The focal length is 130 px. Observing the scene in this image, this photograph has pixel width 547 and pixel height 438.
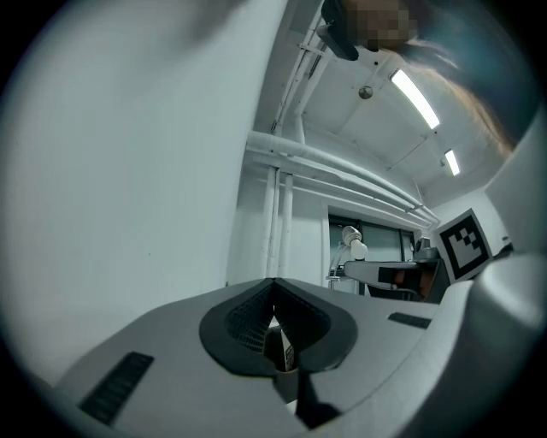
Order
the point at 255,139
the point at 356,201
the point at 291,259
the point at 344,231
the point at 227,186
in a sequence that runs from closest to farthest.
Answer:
the point at 344,231 < the point at 227,186 < the point at 255,139 < the point at 291,259 < the point at 356,201

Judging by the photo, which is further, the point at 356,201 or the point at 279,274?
the point at 356,201

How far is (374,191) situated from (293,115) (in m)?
1.491

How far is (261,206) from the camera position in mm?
1397

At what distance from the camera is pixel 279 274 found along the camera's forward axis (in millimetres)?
1061

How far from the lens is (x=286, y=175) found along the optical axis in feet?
4.454

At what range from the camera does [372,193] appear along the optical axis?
158.2 cm

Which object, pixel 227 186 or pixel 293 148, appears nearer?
pixel 227 186

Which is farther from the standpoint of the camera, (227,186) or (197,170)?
(227,186)

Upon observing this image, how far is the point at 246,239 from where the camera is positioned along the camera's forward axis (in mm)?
1266

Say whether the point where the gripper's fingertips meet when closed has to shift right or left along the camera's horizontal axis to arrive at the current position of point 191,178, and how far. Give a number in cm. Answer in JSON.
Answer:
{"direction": "left", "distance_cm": 15.3}

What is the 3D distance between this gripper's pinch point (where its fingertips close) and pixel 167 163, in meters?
0.179

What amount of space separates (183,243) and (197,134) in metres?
0.192

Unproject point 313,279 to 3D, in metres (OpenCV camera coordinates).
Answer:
(0.437, 0.698, 1.325)

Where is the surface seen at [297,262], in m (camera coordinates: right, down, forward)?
(0.246, 0.486, 1.328)

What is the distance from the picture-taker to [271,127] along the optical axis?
1.621 m

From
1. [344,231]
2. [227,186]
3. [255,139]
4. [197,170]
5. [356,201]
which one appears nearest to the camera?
[197,170]

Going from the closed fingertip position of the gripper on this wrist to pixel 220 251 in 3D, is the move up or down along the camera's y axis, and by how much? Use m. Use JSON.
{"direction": "down", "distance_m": 0.141}

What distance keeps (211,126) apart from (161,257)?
25.9 centimetres

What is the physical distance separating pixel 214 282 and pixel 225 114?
0.691 meters

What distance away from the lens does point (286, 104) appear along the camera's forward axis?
1216mm

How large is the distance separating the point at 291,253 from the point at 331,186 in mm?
1094

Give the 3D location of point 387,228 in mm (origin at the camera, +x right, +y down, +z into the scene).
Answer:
(2547, 266, 2338)

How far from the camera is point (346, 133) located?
2022 mm

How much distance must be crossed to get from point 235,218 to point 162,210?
1.192 meters

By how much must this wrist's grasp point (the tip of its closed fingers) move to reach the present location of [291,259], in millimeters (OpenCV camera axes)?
(180, 399, 1209)

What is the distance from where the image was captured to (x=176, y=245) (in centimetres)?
17.8
